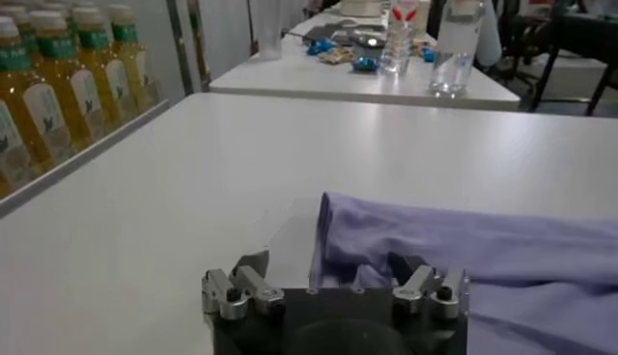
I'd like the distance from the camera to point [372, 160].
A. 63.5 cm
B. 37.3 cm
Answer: B
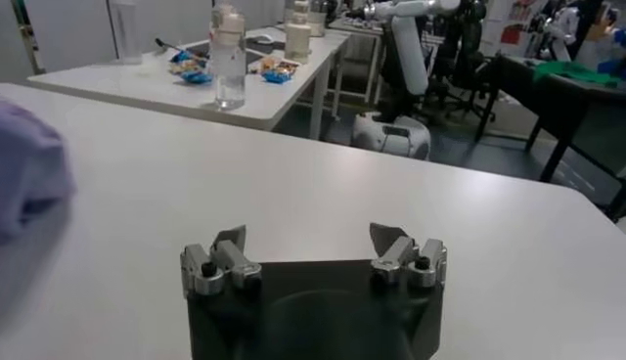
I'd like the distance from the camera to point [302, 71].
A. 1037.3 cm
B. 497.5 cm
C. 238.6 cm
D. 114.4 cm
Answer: D
